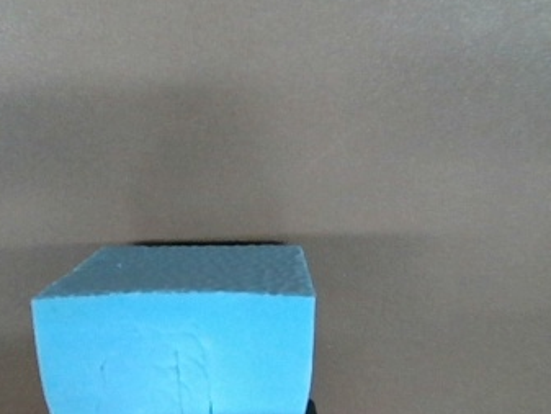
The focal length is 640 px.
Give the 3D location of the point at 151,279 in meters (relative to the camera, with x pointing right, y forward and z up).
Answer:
(-0.028, 0.139, -0.016)

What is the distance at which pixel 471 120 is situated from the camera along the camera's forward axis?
7.30 inches

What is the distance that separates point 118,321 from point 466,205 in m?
0.11

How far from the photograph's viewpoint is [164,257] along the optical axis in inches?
6.57

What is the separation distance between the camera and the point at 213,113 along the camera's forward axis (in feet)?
0.60

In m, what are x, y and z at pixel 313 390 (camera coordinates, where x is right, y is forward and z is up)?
(0.012, 0.206, -0.059)

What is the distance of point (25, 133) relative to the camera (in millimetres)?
185

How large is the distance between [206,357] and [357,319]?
8.2 centimetres

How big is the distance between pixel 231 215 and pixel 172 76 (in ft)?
0.15

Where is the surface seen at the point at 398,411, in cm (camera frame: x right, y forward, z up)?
(3.9, 20.8, -6.6)

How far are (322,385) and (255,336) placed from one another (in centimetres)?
8.6

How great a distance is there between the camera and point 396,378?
20.5 cm

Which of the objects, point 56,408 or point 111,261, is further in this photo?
point 111,261

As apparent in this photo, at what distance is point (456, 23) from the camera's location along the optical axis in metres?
0.18

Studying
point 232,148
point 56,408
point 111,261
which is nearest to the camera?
point 56,408

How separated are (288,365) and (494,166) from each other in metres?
0.10

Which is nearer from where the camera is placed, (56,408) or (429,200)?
(56,408)

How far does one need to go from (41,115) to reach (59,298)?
0.260ft

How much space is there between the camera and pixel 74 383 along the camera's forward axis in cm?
12.8

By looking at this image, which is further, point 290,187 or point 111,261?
point 290,187

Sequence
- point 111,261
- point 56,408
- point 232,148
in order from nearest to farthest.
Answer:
point 56,408 → point 111,261 → point 232,148

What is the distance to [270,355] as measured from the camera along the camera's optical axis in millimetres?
129

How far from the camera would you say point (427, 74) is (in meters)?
0.18
